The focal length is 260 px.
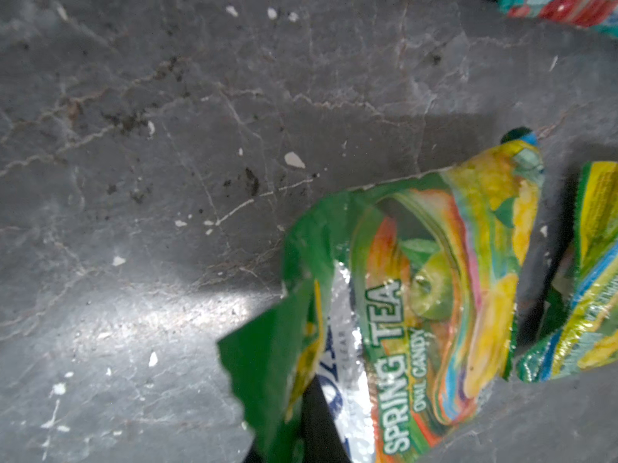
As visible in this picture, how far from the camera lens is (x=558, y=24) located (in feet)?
0.41

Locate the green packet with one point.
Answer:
[416,313]

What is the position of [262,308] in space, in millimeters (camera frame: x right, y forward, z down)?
(-22, 121, 34)

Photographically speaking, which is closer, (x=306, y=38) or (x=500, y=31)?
(x=306, y=38)

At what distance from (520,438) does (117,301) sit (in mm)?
322

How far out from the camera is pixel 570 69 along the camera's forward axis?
0.13 meters

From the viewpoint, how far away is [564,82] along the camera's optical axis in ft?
0.44

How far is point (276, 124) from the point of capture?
10.0 cm

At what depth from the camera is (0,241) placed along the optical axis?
0.275ft

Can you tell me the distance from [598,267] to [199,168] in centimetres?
21.6

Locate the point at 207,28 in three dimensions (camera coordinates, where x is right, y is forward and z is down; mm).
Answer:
(-34, 85, -63)

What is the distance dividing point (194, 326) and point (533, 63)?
19.3 cm

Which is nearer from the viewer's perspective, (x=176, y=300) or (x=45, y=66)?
(x=45, y=66)

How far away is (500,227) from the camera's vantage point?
0.318 feet

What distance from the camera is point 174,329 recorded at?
0.11m

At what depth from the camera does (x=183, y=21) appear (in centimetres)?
8.2

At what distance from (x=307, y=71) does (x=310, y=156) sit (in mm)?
29

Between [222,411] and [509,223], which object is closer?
[509,223]
